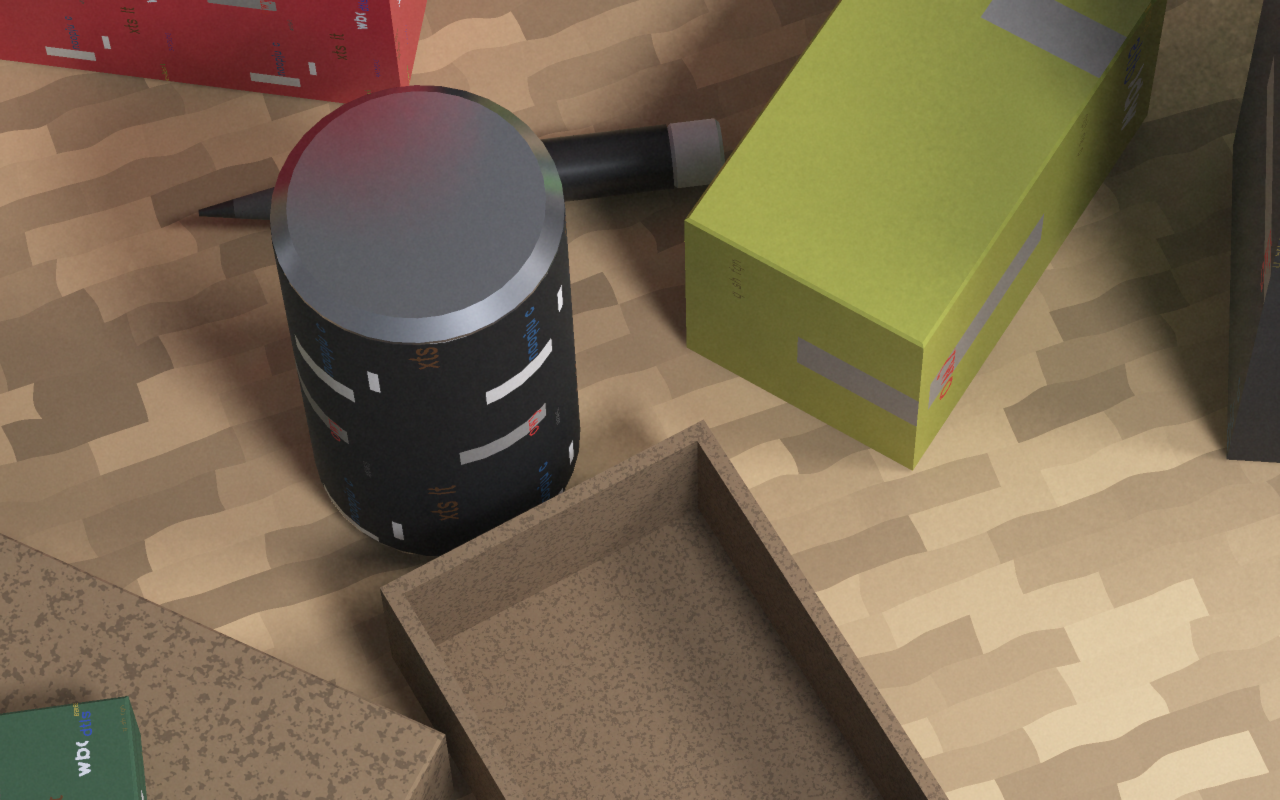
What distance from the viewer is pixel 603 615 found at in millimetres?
1043

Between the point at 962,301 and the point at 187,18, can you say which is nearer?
the point at 962,301

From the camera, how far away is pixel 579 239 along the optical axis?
1.093m

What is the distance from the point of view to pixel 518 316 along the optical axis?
95.6cm

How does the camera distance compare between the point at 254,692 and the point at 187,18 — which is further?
the point at 187,18

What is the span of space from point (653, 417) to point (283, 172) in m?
0.144

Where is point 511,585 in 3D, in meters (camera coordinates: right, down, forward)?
(-0.031, 0.045, 1.034)

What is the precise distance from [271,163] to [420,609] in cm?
14.7

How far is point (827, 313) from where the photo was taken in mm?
1016

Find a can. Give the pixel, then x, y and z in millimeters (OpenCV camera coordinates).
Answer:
(429,314), at (-46, -19, 946)

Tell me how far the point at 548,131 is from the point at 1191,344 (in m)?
0.173

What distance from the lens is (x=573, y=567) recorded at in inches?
41.13

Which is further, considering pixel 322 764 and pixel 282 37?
pixel 282 37

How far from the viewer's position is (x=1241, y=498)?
1057 mm

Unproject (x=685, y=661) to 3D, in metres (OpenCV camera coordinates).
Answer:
(0.011, 0.063, 1.037)

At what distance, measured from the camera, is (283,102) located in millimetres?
1113

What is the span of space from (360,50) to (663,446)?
141mm

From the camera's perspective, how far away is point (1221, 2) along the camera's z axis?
1.121 m
